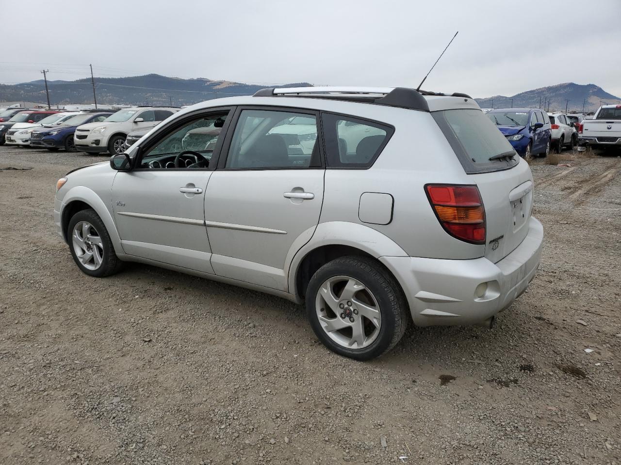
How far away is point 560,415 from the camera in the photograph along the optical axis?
259cm

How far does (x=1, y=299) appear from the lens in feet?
13.3

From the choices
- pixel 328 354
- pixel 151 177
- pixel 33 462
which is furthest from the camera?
pixel 151 177

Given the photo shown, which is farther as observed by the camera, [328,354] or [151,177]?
[151,177]

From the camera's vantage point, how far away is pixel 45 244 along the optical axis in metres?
5.66

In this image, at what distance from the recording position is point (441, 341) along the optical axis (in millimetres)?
3420

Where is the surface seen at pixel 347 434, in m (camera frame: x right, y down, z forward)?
(0.19, 1.05, 2.46)

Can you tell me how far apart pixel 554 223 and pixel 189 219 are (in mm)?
5441

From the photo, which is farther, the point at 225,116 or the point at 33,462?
the point at 225,116

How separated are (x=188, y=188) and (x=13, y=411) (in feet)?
6.00

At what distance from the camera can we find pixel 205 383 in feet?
9.43

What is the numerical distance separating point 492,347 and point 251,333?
5.67 feet

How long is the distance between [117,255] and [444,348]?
2963mm

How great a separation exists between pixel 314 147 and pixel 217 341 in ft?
5.03

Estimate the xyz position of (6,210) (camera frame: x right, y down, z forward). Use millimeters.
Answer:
(-4899, -356, 7664)

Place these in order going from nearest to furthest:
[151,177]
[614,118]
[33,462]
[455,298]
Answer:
[33,462] → [455,298] → [151,177] → [614,118]

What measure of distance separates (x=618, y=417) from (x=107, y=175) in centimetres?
418

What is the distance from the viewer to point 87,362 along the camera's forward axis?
3.09 metres

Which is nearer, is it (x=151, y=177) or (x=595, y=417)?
(x=595, y=417)

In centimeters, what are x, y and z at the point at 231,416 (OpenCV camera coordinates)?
(-43, 100, 259)

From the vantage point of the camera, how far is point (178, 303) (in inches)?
159

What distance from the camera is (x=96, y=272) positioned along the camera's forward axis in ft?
14.8

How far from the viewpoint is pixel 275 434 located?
2459 mm
